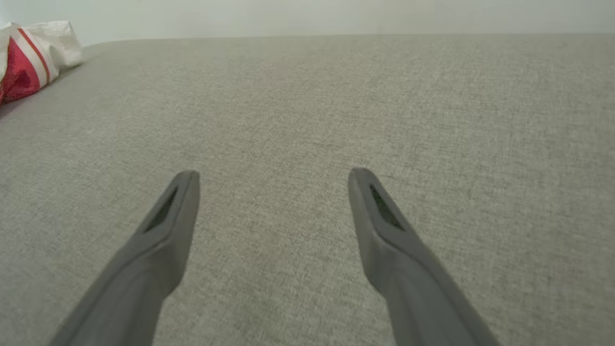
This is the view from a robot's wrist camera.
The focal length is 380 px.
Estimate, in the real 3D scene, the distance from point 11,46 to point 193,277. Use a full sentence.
Measured point to point, point 11,46 and point 193,277 are 0.352 metres apart.
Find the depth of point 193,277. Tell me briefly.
The range from the camera to point 193,277 is 0.144 metres.
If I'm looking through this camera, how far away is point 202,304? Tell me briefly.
The camera's distance to point 202,304 comes out to 0.135 metres.
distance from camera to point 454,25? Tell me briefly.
Point 454,25 sits 0.446 metres from the camera.
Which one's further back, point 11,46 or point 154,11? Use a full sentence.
Checking point 11,46 against point 154,11, the farther from the camera turns out to be point 154,11.
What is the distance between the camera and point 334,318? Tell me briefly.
Along the camera's viewing axis, point 334,318 is 0.122 metres out.
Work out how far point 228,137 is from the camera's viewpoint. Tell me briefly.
From the lens, point 228,137 is about 0.211 metres away.
